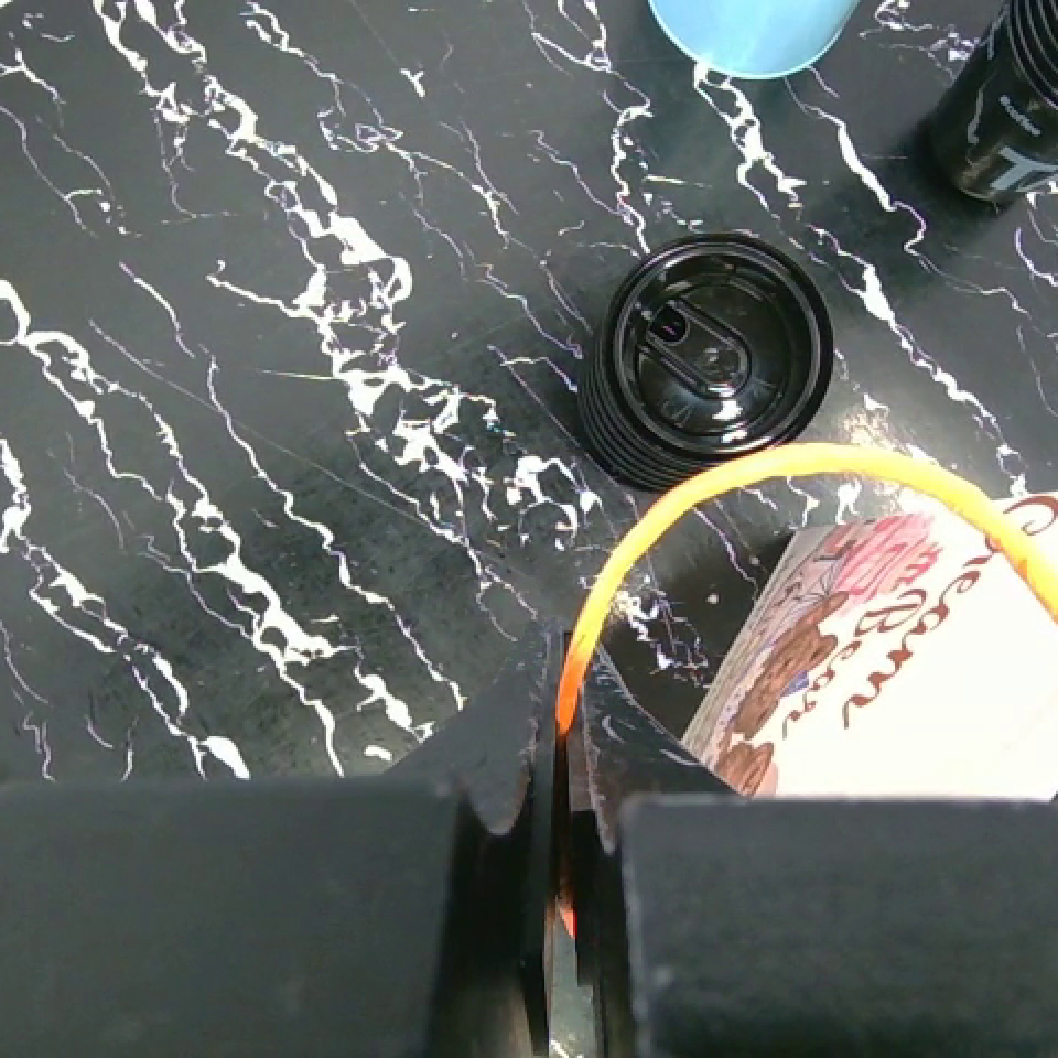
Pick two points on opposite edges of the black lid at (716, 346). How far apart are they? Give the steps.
Real span ≈ 10.2 cm
Edge pixels: (580, 399), (822, 305)
Span in the image = sqrt((822 - 580)^2 + (399 - 305)^2) = 260 px
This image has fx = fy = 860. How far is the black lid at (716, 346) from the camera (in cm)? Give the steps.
Depth = focal length * real span / span in the image = 860 * 10.2 / 260 = 33.7 cm
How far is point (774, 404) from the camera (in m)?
0.336
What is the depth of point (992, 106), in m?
0.367
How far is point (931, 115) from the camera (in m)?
0.432
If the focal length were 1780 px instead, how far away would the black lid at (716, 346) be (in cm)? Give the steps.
Depth = focal length * real span / span in the image = 1780 * 10.2 / 260 = 69.8 cm
